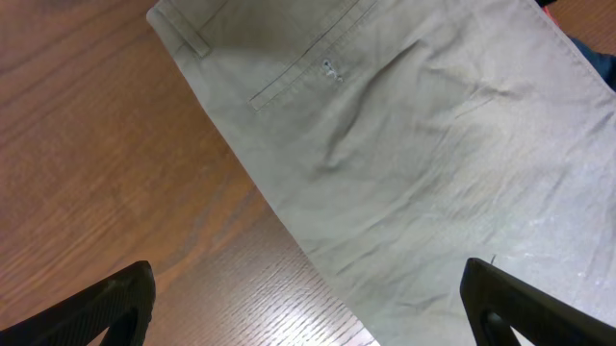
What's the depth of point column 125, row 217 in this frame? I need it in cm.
28.4

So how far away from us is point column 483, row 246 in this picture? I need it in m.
0.269

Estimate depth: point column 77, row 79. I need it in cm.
27.9

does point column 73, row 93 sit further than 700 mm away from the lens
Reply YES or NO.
NO

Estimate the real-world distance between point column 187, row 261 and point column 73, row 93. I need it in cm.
18.4

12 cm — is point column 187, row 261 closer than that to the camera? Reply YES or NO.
NO

